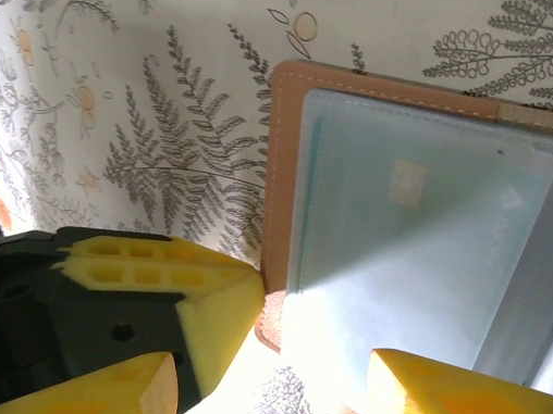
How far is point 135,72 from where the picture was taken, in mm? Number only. 167
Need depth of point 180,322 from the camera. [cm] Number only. 11.7
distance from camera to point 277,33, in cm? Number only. 12.1
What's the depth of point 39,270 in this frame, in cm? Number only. 12.0
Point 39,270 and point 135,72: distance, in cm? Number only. 8.6
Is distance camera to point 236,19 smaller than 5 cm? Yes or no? no
